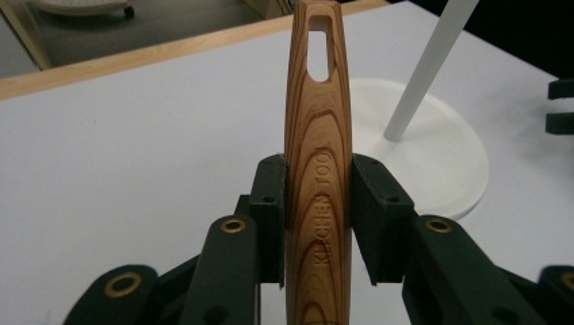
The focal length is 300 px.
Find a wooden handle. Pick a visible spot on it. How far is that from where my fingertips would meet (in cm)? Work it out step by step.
Where the fingertips would meet: at (312, 182), depth ≈ 11.4 cm
Wooden handle: at (317, 125), depth ≈ 9.7 cm
Forward = object depth - fingertip depth = 9.7 - 11.4 = -1.7 cm
Right of the fingertips ≈ 0.0 cm
Down from the fingertips ≈ -2.0 cm
Distance = sqrt(forward^2 + right^2 + down^2) = sqrt((-1.7)^2 + 0.0^2 + (-2.0)^2) = 2.6 cm
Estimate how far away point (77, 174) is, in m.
0.265
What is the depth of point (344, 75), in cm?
10.4
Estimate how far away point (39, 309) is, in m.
0.194
